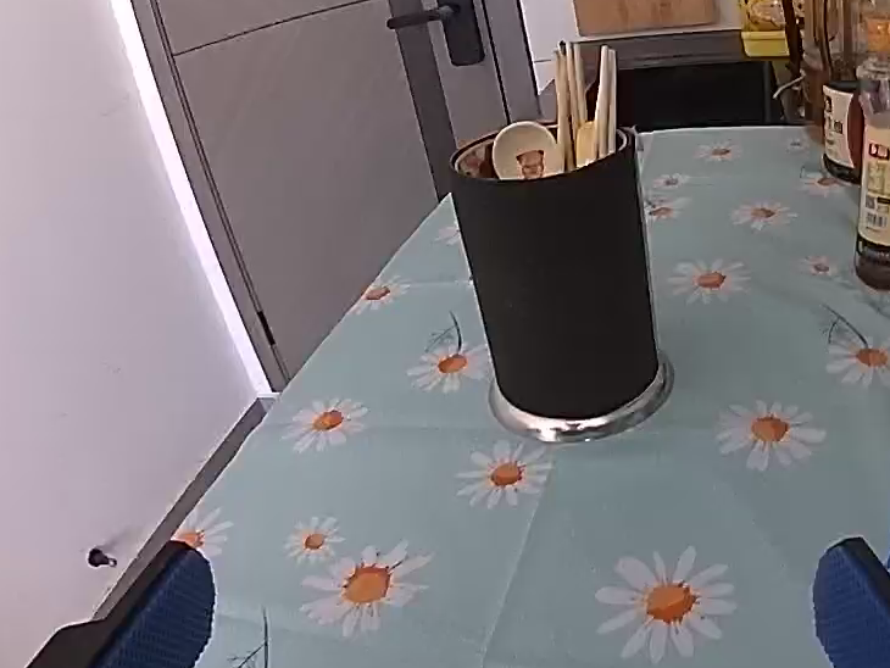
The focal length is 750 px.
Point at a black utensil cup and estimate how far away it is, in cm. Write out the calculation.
Location: (561, 268)
Edge pixels: (477, 296), (649, 271)
Size in the image = √((649 − 477)² + (296 − 271)²) = 174 px
Physical size ≈ 9.8 cm
Distance from the camera = focal length × physical size ÷ size in the image = 750 × 9.8 ÷ 174 = 42.2 cm
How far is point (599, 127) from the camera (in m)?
0.418
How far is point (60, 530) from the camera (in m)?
1.451
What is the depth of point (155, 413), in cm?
174.9
